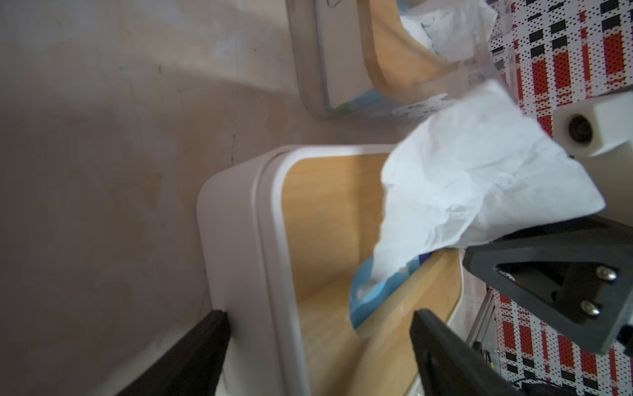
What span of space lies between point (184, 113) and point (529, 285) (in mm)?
215

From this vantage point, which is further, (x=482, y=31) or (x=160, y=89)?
(x=482, y=31)

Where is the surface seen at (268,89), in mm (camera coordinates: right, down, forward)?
(-30, -65, 143)

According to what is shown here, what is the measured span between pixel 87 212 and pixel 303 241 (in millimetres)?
83

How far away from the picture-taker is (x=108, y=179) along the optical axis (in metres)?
0.090

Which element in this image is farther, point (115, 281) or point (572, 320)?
point (572, 320)

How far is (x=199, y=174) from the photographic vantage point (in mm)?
113

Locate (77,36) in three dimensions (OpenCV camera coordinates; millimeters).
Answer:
(-91, -57, 86)

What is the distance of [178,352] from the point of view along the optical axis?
69mm

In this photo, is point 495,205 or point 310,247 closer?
point 310,247

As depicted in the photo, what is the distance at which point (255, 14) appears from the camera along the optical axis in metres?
0.138

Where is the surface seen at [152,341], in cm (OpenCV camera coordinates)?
(-7.0, 5.8, 9.8)

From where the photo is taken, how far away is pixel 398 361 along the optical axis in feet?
0.356

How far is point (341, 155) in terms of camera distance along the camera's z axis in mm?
90

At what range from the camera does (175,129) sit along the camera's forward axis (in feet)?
0.350

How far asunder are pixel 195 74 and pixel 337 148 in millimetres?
83

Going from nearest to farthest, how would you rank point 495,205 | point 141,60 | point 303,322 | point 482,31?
point 303,322 → point 141,60 → point 495,205 → point 482,31

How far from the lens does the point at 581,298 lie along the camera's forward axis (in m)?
0.126

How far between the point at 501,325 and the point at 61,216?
0.849 meters

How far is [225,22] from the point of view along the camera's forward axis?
12.5 cm

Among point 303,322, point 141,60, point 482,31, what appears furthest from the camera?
point 482,31

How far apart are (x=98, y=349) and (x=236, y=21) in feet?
0.523

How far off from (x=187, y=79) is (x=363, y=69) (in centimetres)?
9.2
